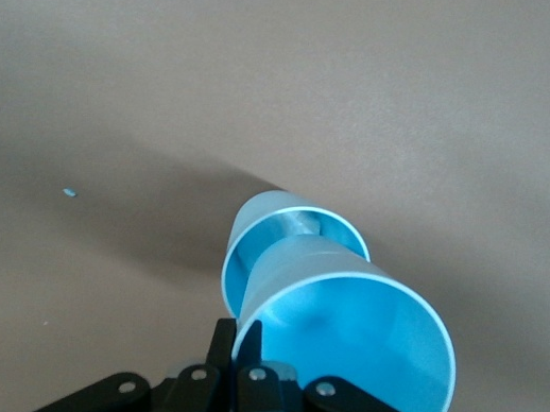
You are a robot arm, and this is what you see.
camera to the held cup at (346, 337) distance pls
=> 201 mm.
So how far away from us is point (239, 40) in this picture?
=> 249 mm.
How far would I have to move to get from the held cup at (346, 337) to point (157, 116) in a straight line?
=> 169 mm.
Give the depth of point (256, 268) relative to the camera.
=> 203 mm.
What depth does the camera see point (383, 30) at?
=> 259 mm.
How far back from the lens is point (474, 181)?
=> 294 mm.
